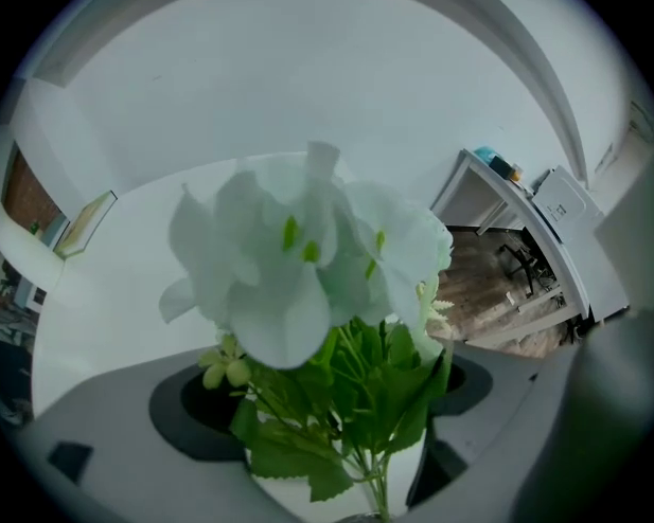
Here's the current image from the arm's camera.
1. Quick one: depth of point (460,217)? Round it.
About 116 centimetres
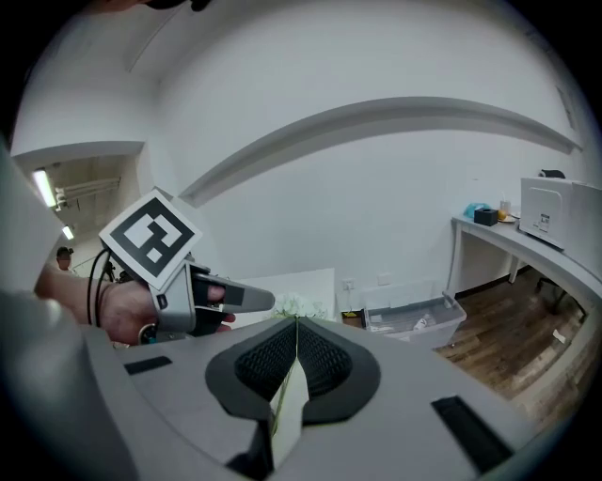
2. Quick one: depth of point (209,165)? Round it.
About 83 centimetres
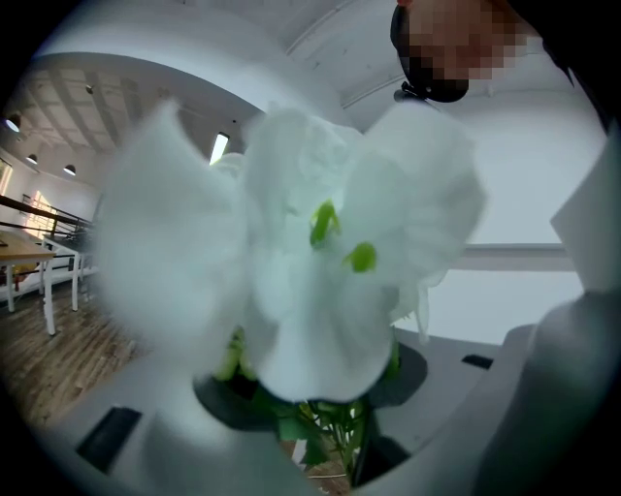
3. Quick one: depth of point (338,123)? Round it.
About 131 centimetres
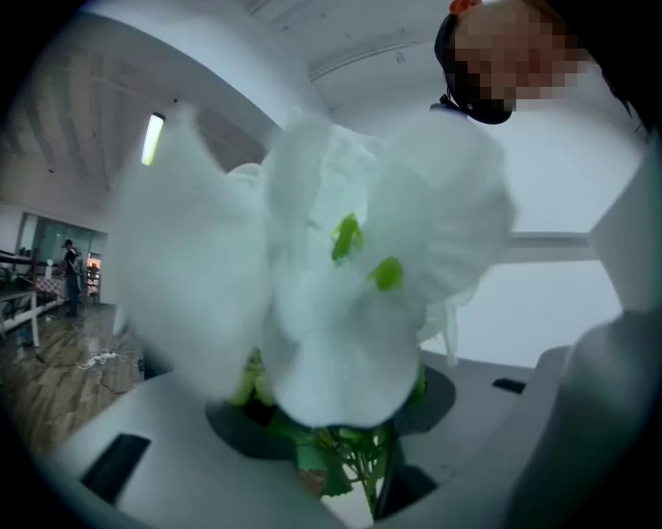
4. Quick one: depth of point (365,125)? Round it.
About 109 centimetres
